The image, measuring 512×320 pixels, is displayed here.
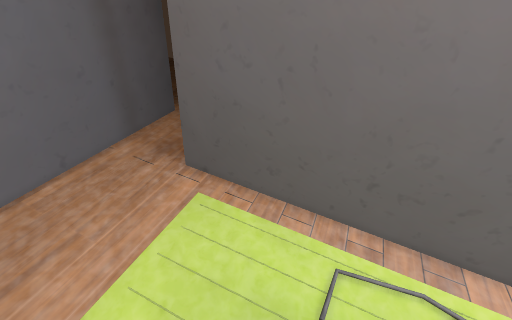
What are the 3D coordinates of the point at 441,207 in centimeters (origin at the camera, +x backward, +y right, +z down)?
(-81.9, 63.4, 16.2)

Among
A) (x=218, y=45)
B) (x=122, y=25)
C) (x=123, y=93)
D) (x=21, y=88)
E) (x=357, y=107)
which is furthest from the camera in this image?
(x=123, y=93)

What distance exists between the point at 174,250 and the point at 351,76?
0.826m

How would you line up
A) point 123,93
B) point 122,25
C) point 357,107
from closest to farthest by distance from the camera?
point 357,107 → point 122,25 → point 123,93

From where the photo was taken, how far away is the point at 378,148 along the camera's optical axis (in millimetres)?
799

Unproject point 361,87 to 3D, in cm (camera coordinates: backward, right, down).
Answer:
(-72.2, 31.8, -21.8)

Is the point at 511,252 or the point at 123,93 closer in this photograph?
the point at 511,252

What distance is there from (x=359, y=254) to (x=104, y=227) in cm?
98.3

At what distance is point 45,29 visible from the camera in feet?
2.965

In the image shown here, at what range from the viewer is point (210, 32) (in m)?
0.821

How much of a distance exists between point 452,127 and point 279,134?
528mm

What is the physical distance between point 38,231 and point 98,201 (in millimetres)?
207

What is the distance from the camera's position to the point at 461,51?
23.19 inches

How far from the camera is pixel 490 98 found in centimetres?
61.4

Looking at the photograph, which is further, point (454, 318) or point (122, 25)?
point (122, 25)

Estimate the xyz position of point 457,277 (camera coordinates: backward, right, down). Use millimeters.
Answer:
(-880, 740, 431)

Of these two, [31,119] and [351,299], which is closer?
[351,299]

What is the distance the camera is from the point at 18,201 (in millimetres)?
978

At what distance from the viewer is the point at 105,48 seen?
1135mm

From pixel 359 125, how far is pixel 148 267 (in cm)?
84.3

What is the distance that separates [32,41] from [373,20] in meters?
1.157

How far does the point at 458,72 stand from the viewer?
612 mm

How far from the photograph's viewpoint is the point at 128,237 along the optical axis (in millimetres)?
892
